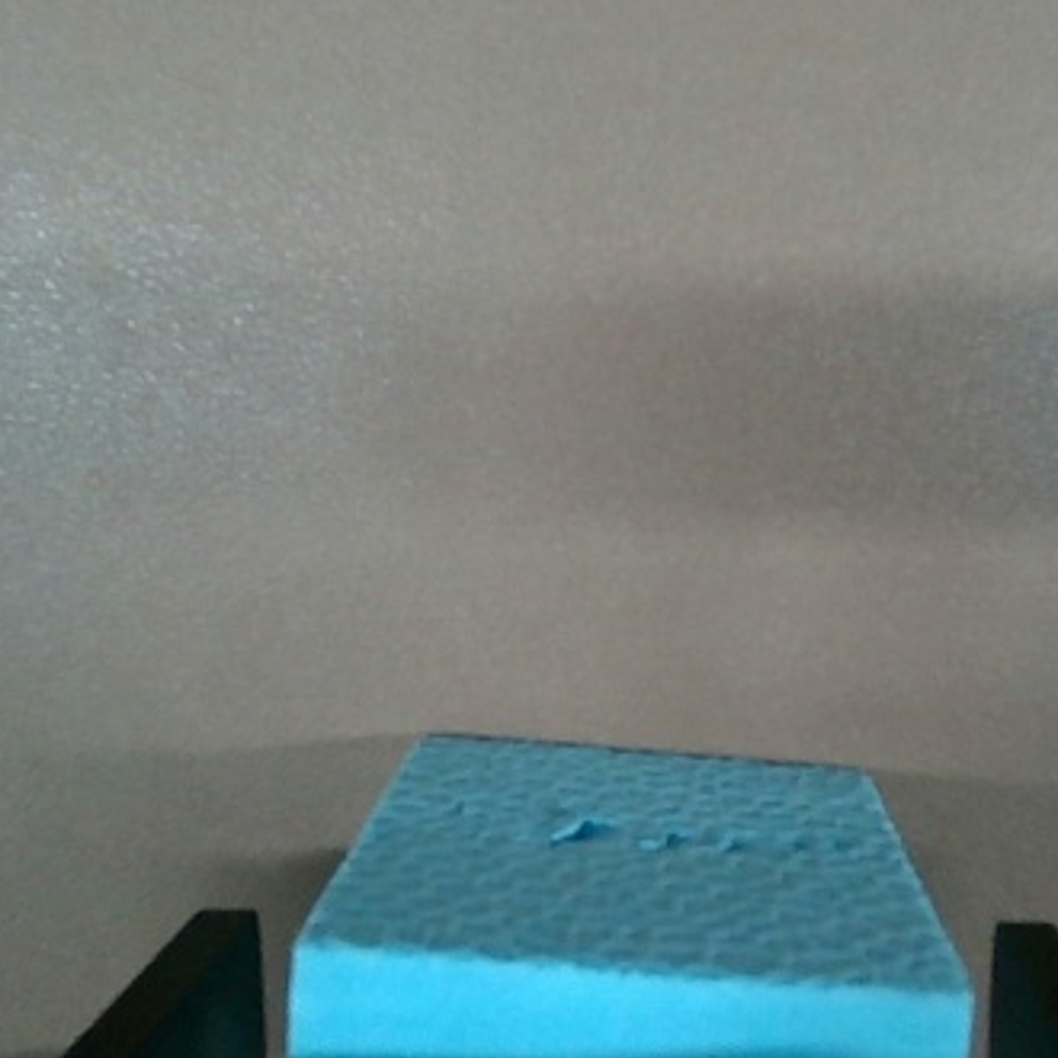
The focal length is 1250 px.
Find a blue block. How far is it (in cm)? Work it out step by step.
Location: (636, 1005)
Endpoints: (293, 1003), (969, 1003)
Apparent size = 969 - 293 = 676 px
Physical size ~ 5.8 cm
Depth = focal length * physical size / apparent size = 1250 * 5.8 / 676 = 10.7 cm
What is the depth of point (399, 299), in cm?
15.6
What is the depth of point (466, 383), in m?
0.158
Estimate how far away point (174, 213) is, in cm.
15.3
